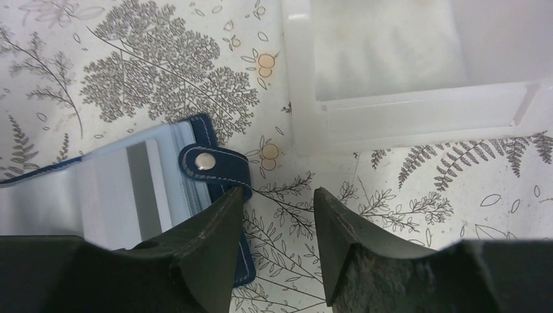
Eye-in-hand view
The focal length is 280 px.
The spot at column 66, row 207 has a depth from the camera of 0.168 m.
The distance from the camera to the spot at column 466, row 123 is 0.131 m.
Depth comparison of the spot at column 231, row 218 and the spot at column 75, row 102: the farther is the spot at column 75, row 102.
